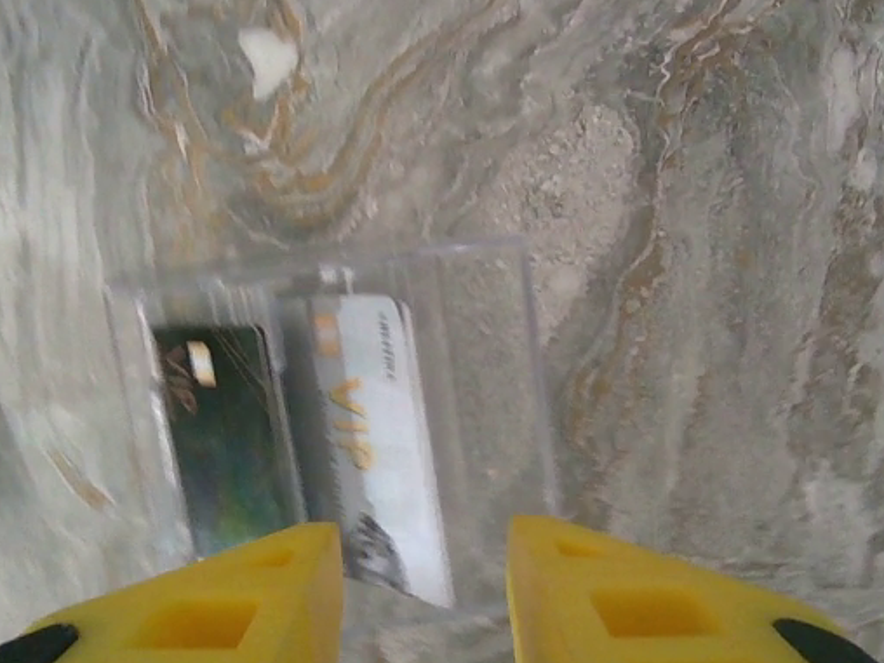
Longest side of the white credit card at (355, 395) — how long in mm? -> The overall length of the white credit card at (355, 395) works out to 82 millimeters.
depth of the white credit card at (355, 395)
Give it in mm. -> The estimated depth of the white credit card at (355, 395) from the camera is 183 millimeters.
